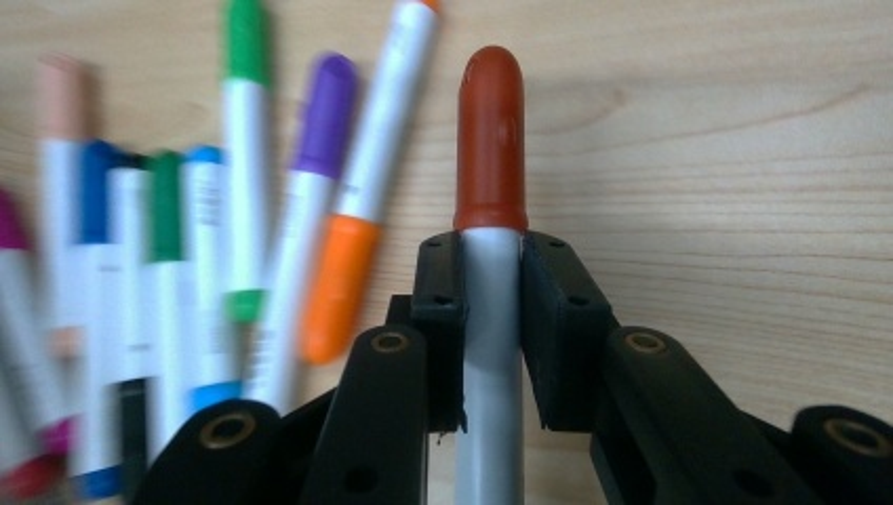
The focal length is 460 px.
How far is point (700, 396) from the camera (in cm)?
6.0
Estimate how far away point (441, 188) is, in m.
0.16
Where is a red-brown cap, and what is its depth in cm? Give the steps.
Position in the image: (489, 137)
Opposite edges: (459, 137), (524, 139)
Size in the image = sqrt((524 - 459)^2 + (139 - 137)^2) = 65 px
True size: about 1.5 cm
Depth = focal length * true size / size in the image = 460 * 1.5 / 65 = 10.6 cm
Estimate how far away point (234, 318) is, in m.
0.16
